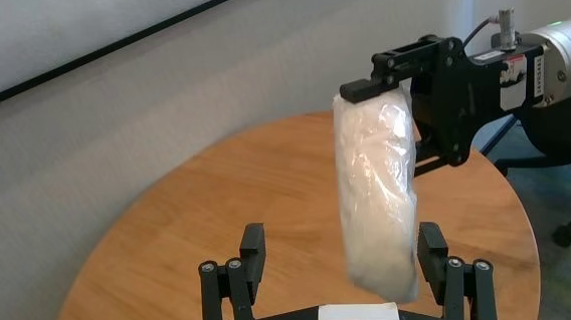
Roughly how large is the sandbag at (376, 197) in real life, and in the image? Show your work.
Physical size ≈ 10.4 cm
Edge pixels: (373, 98), (381, 297)
Apparent size = √((381 - 373)² + (297 - 98)²) = 199 px
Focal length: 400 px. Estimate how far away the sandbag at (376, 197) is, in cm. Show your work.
Distance = focal length · physical size / apparent size = 400 · 10.4 / 199 = 20.9 cm
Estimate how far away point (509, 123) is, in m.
1.75
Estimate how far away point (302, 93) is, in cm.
89.0
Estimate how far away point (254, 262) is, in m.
0.15
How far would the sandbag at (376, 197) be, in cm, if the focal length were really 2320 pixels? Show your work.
Distance = focal length · physical size / apparent size = 2320 · 10.4 / 199 = 121.2 cm
